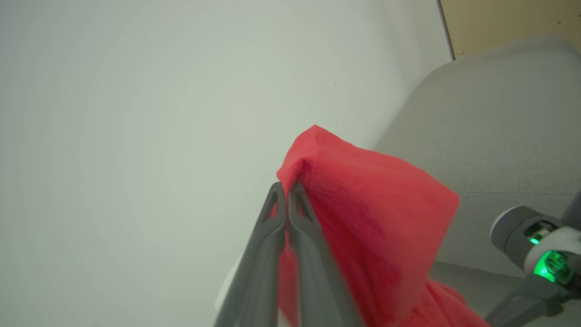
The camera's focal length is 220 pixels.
The depth of the point at x=169, y=271 is forty-two centimetres.
The point at x=50, y=56 appears at a camera distance of thirty-one centimetres.
The distance separating the point at x=50, y=56 and the point at x=169, y=271 is roughly forty-one centimetres.
The vector from the point at x=419, y=82 to the point at x=367, y=36 has a length of forty-four centimetres.
From the point at x=130, y=195 to the point at x=237, y=71 it is thirty-four centimetres.
Comparing the point at x=237, y=71 with the point at x=367, y=36, the object at greater depth is the point at x=367, y=36.
